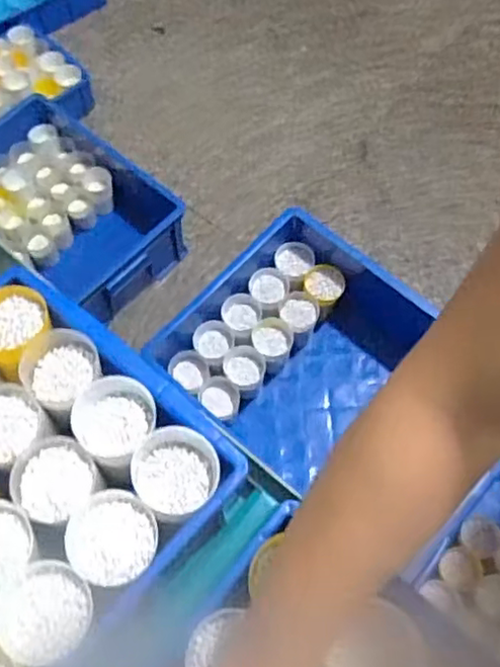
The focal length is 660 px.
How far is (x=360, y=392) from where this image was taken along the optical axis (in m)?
1.064

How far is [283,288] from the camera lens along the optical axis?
1.046 meters

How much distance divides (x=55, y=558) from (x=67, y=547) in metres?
0.011

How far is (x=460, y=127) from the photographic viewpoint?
1.557 metres

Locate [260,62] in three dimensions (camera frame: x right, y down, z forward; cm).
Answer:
(2.6, -66.8, 159.6)

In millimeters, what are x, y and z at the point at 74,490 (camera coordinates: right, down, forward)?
(-132, 117, 489)

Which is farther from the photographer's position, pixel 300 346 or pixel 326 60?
pixel 326 60

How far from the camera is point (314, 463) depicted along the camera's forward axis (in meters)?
1.029

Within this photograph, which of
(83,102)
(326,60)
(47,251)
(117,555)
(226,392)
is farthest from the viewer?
(326,60)

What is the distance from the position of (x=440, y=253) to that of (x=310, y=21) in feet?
2.328

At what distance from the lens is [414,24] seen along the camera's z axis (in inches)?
67.06

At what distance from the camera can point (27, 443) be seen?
49.4 centimetres

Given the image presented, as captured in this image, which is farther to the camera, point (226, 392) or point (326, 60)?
point (326, 60)

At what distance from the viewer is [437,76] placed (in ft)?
5.369

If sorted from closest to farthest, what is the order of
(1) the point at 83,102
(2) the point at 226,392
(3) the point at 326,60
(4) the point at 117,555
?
(4) the point at 117,555
(2) the point at 226,392
(1) the point at 83,102
(3) the point at 326,60

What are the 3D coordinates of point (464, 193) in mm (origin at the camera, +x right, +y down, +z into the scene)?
(473, -310, 1472)

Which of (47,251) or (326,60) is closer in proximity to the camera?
(47,251)

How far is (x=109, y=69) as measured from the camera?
158.0 cm

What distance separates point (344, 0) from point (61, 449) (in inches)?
61.64

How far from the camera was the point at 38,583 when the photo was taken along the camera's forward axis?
45.9 centimetres

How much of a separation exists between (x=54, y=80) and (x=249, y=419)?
3.024 feet

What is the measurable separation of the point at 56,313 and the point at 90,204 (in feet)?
2.742

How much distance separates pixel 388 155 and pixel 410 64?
308mm
